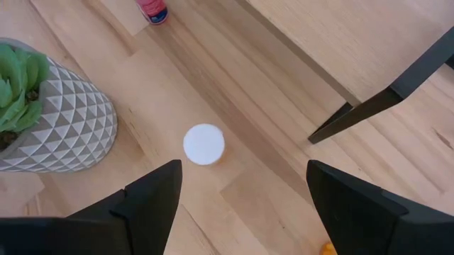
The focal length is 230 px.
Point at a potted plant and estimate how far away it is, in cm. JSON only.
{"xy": [59, 116], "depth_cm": 22.5}
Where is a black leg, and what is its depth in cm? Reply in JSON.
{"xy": [349, 115], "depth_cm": 18.2}
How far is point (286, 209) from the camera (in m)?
0.289
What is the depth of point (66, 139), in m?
0.241
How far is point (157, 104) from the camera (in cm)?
33.5
